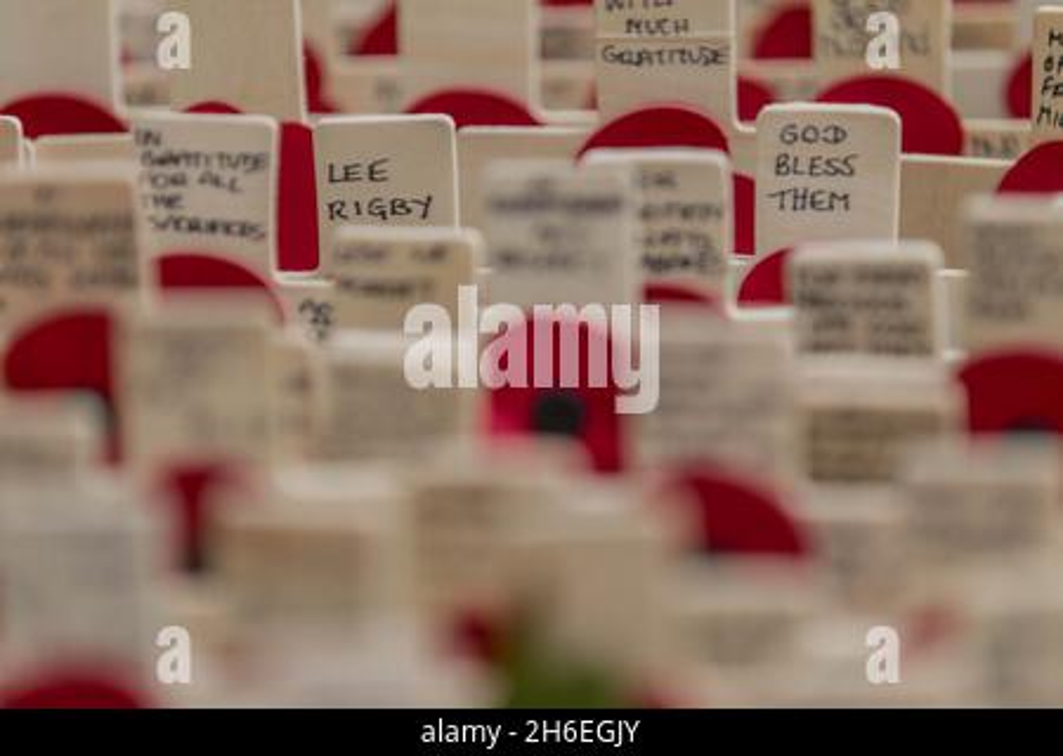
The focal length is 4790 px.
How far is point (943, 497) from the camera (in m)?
0.61
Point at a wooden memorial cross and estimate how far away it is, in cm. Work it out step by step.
Pixel: (194, 386)
Edges: (187, 466), (204, 296)
Apparent span = √((204 − 187)² + (466 − 296)²) = 171 px
Physical span ≈ 2.3 cm
Depth = focal length × physical span ÷ apparent span = 4790 × 2.3 ÷ 171 = 64.4 cm
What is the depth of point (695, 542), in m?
0.63
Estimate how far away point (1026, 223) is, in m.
0.68
